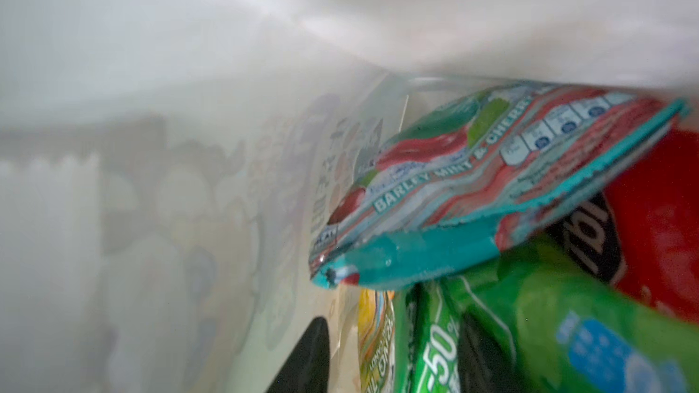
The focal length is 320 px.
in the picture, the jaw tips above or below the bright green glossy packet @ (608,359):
Above.
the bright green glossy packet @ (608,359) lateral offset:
Right by 1.9 in.
